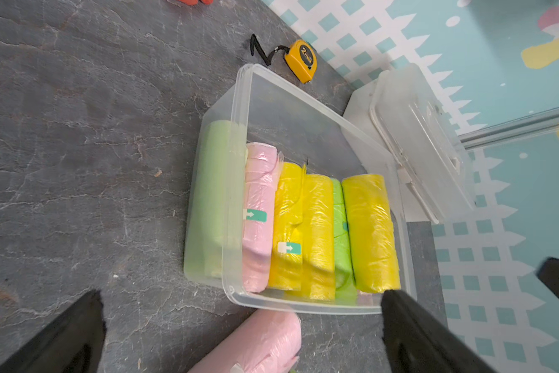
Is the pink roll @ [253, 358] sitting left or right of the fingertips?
right
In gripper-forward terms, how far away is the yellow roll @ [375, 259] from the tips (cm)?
about 18.0 cm
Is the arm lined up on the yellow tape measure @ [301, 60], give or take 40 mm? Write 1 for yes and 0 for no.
0
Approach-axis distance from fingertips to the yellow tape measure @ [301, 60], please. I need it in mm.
about 411 mm
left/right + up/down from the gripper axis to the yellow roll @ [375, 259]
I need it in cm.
15.9 cm to the right and 17.0 cm down
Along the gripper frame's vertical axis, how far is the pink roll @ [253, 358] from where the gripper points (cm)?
16.7 cm down
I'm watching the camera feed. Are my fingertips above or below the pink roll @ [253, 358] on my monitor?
above
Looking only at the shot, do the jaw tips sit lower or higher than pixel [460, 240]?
lower
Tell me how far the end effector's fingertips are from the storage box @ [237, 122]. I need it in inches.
about 6.2 in
